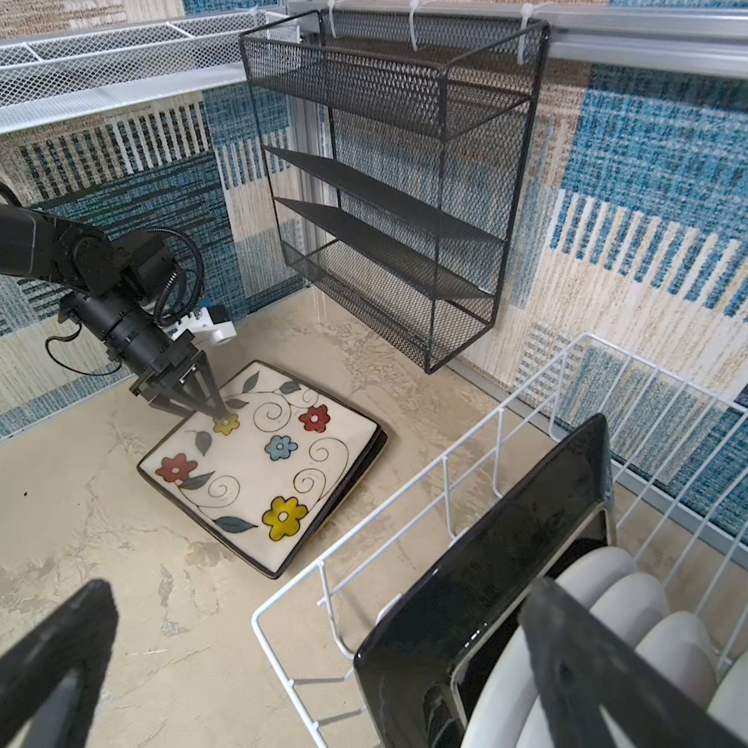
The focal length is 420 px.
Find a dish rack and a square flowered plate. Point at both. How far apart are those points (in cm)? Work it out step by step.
Dish rack: pixel (379, 185), depth ~ 57.3 cm
Square flowered plate: pixel (258, 474), depth ~ 50.5 cm
Difference in the image plane ~ 38.3 cm
Depth difference = 57.3 - 50.5 = 6.8 cm
Distance = sqrt(difference in the image plane**2 + depth difference**2) = sqrt(38.3**2 + 6.8**2) = 38.9 cm
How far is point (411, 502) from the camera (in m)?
0.49
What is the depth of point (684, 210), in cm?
36.8
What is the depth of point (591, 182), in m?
0.42
